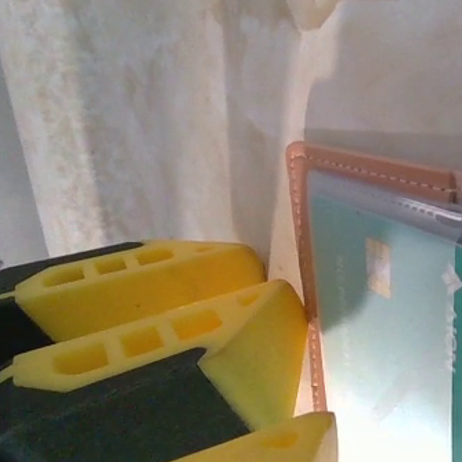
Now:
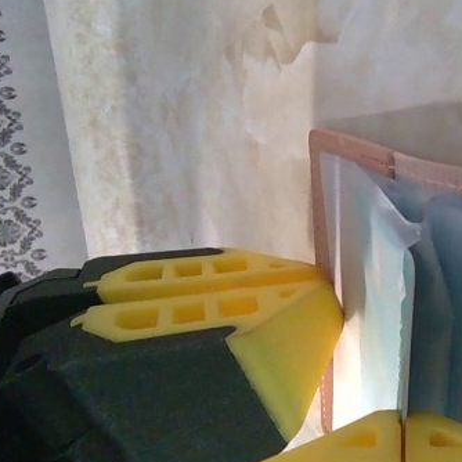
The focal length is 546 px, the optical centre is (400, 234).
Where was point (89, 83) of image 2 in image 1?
[33, 48]
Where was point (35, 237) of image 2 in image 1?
out of view
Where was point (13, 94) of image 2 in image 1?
out of view
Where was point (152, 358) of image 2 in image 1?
moved
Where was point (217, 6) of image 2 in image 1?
out of view
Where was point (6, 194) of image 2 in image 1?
out of view
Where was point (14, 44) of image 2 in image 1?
out of view
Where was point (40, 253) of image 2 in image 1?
out of view
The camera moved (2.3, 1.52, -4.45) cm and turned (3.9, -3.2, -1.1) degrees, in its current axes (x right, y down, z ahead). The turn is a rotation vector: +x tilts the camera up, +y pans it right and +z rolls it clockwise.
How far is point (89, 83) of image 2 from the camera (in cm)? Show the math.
Same point in image 1: (33, 48)
Lens distortion: too large to triangulate
Estimated depth ≈ 42.8 cm
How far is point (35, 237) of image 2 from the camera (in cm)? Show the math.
Same point in image 1: out of view, so can't triangulate
Estimated depth ≈ 60.3 cm
